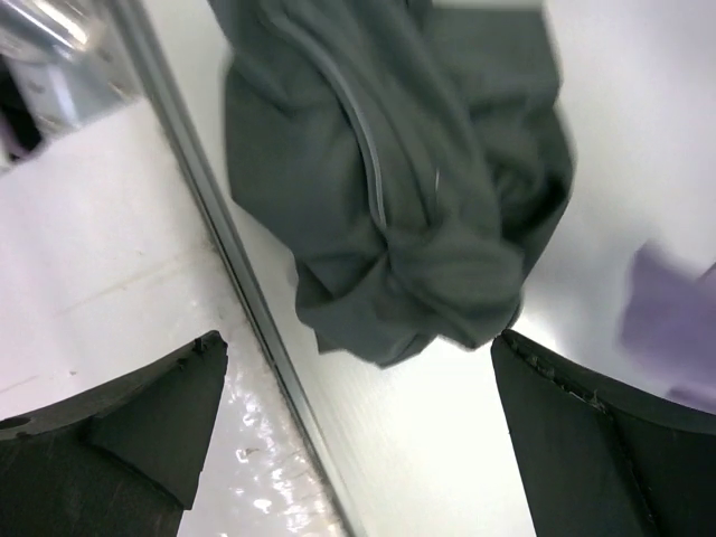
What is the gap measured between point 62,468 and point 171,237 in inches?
11.71

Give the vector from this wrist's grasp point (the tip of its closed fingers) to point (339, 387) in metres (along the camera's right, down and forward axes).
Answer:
(-0.017, 0.068, 0.197)

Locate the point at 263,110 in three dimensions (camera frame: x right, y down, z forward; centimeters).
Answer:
(-7.3, -11.8, 32.2)

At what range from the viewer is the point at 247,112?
0.33 meters

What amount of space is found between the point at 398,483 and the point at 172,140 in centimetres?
32.4

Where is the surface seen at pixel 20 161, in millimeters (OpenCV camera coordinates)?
(-274, -88, 348)

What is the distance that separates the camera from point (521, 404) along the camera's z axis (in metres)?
0.12

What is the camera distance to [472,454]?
1.122 ft

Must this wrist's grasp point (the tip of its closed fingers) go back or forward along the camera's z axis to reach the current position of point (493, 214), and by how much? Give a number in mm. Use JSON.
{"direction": "forward", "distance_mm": 133}

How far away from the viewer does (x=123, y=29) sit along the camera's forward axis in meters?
0.34

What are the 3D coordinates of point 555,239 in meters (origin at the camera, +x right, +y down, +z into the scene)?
(0.146, -0.024, 0.333)

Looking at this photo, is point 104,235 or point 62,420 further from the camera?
point 104,235

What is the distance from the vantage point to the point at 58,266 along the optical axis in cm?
34.9

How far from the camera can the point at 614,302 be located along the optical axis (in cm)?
33.2

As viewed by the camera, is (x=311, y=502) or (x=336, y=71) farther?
(x=311, y=502)

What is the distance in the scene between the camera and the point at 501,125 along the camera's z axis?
28.9 cm

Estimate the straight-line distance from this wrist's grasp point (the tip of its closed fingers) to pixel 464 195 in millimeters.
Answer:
157

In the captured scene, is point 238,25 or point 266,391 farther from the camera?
point 266,391

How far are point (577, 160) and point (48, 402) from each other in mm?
460

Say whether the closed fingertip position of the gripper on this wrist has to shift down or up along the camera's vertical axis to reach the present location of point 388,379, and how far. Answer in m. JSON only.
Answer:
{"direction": "down", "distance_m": 0.061}

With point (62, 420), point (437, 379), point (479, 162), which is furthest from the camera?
point (437, 379)

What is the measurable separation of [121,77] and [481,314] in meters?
0.32

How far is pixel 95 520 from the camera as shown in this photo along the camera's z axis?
0.08 meters

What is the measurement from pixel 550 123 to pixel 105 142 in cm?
33.4

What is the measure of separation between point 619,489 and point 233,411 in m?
0.31

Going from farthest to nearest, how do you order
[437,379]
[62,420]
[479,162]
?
1. [437,379]
2. [479,162]
3. [62,420]

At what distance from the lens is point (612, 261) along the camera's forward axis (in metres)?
0.33
